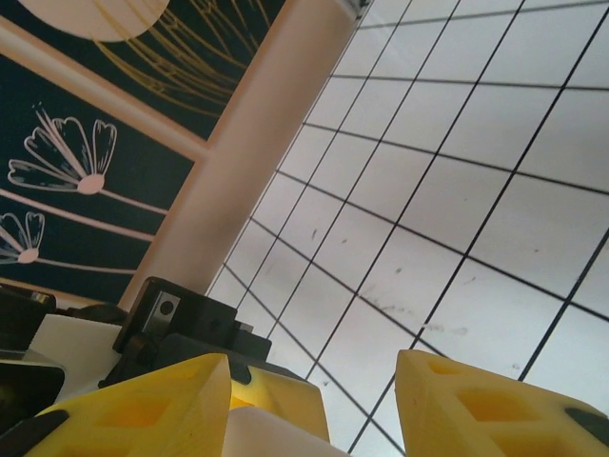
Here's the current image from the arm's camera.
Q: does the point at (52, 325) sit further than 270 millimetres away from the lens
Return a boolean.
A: false
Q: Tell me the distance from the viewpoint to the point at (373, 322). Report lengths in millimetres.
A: around 439 millimetres
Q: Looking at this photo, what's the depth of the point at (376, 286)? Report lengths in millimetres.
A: around 456 millimetres
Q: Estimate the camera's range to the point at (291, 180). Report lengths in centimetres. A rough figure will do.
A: around 66 centimetres
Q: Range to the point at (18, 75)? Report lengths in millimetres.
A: around 519 millimetres
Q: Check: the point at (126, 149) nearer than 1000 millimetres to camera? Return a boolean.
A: true
